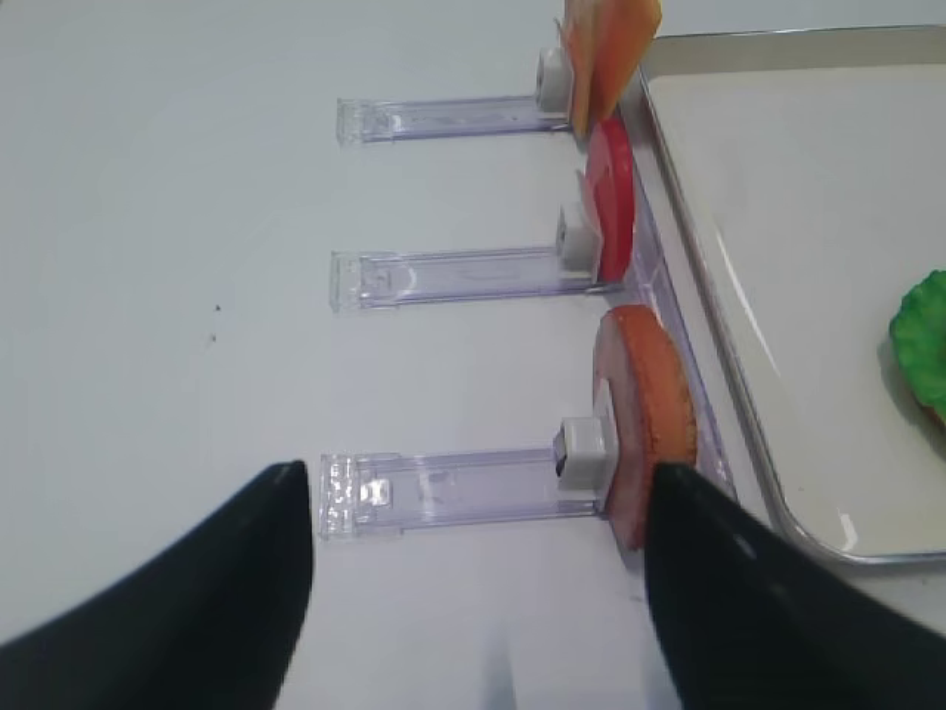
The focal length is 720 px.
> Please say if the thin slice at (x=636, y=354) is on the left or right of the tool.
Right
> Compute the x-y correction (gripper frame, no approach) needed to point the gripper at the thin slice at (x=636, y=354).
59 mm to the right, then 36 mm down
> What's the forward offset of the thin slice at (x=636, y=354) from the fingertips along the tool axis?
136 mm
